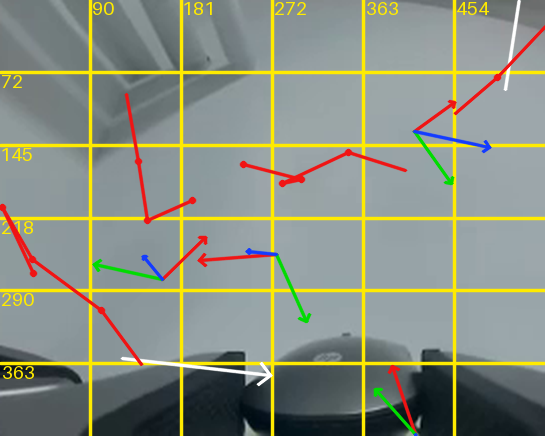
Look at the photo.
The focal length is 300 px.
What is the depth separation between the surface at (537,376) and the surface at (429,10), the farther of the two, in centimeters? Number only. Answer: 92.6
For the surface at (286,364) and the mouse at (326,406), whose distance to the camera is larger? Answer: surface at (286,364)
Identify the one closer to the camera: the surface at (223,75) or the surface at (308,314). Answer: surface at (308,314)
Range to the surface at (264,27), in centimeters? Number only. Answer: 109.1
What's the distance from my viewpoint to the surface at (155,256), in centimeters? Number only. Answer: 89.6
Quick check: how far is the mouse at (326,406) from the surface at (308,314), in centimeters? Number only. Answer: 71.2
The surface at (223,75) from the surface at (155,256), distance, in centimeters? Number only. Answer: 65.9
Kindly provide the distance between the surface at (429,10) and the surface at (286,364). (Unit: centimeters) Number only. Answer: 139.7
